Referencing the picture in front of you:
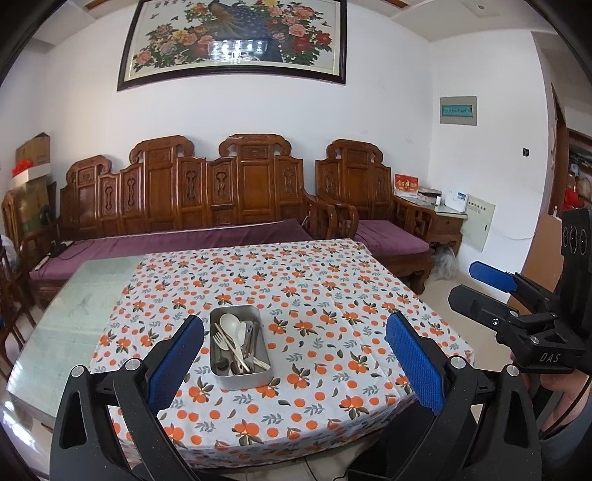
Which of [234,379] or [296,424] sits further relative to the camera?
[234,379]

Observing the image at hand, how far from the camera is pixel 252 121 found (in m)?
1.443

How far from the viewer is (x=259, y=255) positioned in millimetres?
926

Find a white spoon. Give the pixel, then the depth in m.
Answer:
(230,321), 0.535 m

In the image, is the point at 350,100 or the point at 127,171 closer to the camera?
the point at 127,171

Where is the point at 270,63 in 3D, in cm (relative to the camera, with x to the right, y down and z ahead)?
(-19.0, -139.6, 125.2)

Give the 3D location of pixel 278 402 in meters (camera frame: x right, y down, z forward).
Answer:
(-0.033, 0.289, 0.368)

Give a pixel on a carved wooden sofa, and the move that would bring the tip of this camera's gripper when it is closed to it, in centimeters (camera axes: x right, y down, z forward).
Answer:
(192, 207), offset (-72.4, -34.4, 133.8)

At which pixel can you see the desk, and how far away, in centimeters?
[333,296], 69.3 centimeters

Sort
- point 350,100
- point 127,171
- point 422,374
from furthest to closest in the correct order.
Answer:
point 350,100 → point 127,171 → point 422,374

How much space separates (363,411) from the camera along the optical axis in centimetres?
34.6

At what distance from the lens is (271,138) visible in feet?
4.902

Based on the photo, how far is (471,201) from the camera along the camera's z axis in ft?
5.004

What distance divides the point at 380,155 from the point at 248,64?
1307 millimetres

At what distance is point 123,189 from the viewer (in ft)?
4.231

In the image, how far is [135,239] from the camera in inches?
50.09

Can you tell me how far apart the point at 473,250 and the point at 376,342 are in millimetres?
1732

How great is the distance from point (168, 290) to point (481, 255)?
2.178 metres

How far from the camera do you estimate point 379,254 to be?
1257 mm

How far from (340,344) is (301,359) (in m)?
0.107

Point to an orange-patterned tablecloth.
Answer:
[315, 281]

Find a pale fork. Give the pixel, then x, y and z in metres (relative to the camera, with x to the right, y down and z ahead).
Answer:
(221, 340), at (-0.173, 0.207, 0.480)

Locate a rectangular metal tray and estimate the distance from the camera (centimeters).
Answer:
[241,348], 47.1 centimeters
